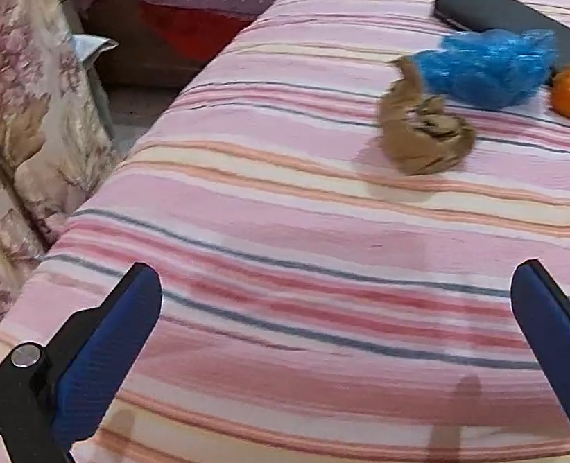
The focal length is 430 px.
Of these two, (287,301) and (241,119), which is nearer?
(287,301)

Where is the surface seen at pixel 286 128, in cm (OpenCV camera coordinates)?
(0.1, -5.8, 24.0)

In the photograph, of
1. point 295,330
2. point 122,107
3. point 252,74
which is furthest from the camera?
point 122,107

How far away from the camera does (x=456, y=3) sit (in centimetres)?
30.9

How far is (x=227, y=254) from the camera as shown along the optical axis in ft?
0.599

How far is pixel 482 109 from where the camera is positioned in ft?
0.762

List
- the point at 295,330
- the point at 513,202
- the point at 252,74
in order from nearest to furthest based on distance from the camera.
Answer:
the point at 295,330 < the point at 513,202 < the point at 252,74

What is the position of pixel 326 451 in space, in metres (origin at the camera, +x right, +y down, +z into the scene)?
(0.011, 0.071, 0.123)

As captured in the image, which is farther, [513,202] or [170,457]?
[513,202]

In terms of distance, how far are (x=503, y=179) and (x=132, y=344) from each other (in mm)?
180

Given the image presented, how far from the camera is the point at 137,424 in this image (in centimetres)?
13.5

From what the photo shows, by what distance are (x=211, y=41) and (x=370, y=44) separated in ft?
2.820

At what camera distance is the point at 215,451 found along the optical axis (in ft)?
0.417

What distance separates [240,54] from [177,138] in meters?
0.112

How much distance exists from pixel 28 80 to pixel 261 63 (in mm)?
211

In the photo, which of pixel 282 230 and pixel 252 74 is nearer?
pixel 282 230

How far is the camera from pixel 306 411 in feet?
0.437

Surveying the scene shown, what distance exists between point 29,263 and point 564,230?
43.5cm

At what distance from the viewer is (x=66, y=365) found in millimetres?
74

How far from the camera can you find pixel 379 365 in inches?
5.54

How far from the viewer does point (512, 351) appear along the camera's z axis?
13.5 centimetres

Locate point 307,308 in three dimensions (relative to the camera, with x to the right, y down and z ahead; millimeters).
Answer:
(8, 29, 161)

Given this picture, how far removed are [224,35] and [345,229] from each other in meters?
0.978
